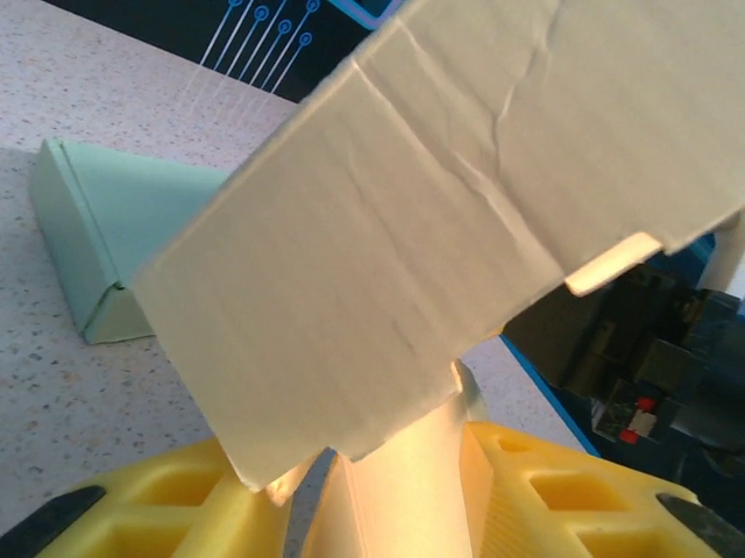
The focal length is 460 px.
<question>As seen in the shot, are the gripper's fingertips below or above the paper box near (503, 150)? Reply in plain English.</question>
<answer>In the shot, the gripper's fingertips are below the paper box near (503, 150).</answer>
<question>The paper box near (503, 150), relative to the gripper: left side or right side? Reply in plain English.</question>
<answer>Pretty sure it's right.</answer>
